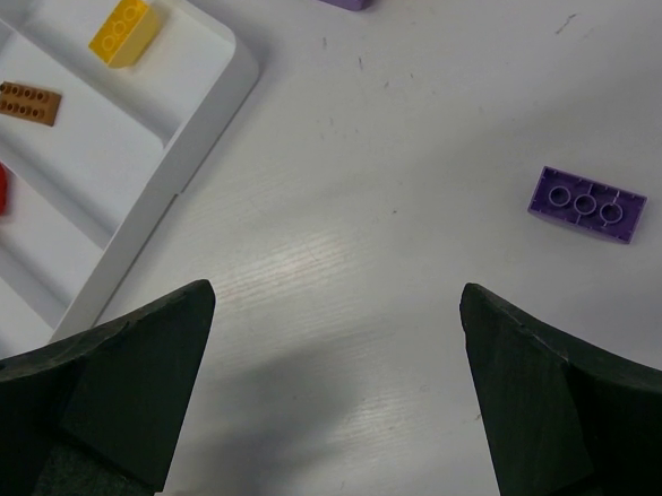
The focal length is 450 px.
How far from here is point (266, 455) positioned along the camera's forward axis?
349mm

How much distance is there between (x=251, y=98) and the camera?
1.216 feet

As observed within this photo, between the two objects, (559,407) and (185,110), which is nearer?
(559,407)

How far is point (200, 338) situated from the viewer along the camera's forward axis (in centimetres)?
14.5

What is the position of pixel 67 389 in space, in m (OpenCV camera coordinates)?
(-0.045, 0.024, 0.078)

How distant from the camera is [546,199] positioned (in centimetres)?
28.3

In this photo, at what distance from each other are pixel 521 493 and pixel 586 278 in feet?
0.77

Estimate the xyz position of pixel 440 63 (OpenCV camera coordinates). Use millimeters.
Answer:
(83, -139, 327)

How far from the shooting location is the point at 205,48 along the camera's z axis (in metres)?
0.38

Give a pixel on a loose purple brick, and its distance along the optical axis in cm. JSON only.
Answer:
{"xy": [587, 205], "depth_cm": 27.9}

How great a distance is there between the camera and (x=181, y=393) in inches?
5.04

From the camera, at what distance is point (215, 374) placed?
0.36m

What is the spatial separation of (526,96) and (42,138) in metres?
0.43

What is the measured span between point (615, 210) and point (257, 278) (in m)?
0.26

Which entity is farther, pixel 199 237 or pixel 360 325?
pixel 199 237

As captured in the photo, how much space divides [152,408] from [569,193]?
10.67 inches

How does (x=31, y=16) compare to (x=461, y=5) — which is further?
(x=31, y=16)

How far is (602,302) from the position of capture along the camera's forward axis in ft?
0.94
